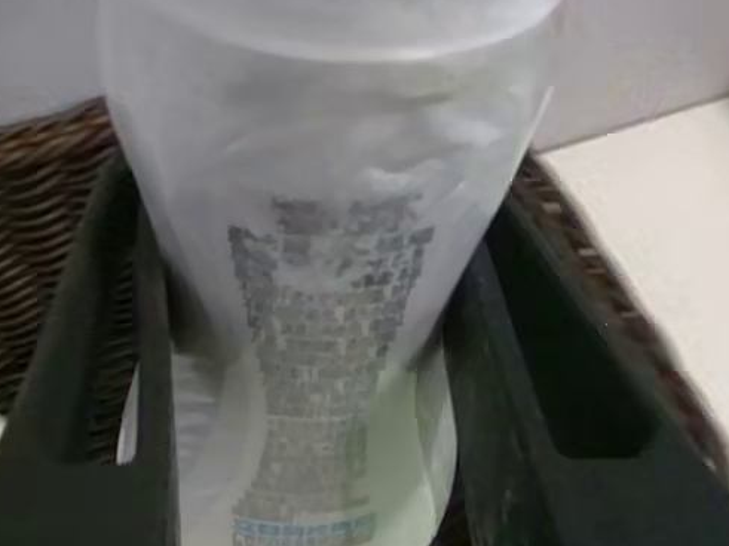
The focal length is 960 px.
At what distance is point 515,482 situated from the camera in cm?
11.1

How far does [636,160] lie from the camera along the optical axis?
1.496 feet

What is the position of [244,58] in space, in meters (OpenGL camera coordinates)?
(-0.014, 0.024, -0.105)

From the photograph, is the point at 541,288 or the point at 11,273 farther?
the point at 11,273

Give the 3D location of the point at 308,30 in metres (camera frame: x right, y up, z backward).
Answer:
(-0.006, 0.026, -0.103)

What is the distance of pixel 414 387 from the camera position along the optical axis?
5.64 inches

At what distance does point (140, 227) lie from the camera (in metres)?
0.138

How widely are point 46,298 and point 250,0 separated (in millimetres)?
270

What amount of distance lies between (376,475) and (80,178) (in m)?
0.200

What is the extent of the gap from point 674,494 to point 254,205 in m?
0.055

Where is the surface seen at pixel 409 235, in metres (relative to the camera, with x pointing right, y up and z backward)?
(0.005, 0.005, -0.119)

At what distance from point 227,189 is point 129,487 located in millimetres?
37

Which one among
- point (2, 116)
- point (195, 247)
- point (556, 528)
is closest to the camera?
point (556, 528)

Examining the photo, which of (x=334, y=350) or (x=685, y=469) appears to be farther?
(x=334, y=350)

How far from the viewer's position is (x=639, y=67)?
0.436 metres

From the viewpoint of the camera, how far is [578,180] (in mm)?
446

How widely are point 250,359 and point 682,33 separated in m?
0.352

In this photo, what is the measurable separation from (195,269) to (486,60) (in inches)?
1.83

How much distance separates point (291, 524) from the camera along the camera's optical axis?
153 millimetres

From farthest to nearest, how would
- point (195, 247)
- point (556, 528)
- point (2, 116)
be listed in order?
point (2, 116) → point (195, 247) → point (556, 528)

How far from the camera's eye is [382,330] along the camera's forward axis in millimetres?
129

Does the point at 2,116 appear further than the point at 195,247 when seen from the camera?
Yes

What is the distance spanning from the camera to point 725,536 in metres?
0.100
